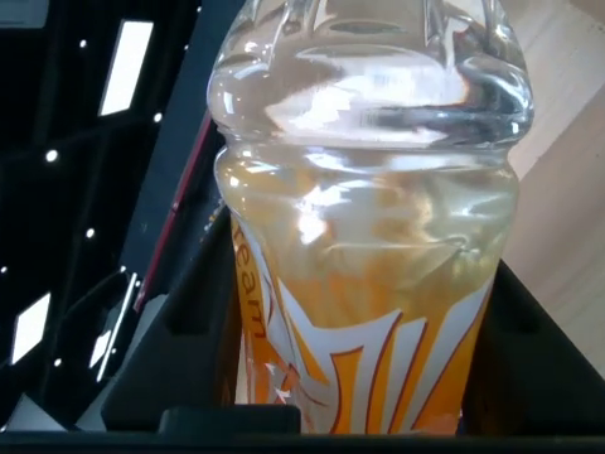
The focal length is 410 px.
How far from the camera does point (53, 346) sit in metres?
4.19

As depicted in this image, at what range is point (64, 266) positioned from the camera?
3.59 m

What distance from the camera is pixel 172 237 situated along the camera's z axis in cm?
208.8

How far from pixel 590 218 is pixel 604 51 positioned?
138mm

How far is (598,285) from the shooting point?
0.24 m

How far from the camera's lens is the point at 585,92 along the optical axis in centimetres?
32.9

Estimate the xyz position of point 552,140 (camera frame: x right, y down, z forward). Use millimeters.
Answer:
(217, -75, 351)

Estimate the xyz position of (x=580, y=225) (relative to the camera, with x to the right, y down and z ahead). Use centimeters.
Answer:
(19.8, -0.1, 28.8)

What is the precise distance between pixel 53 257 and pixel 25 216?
24.44 inches

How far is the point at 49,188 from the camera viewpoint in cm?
291.0

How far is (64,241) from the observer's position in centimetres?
339.7

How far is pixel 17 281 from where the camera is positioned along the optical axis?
3.21 meters

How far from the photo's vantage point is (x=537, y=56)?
327 millimetres

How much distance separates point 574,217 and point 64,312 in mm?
4548

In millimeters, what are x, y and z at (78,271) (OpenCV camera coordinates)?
(-2027, 406, 3777)
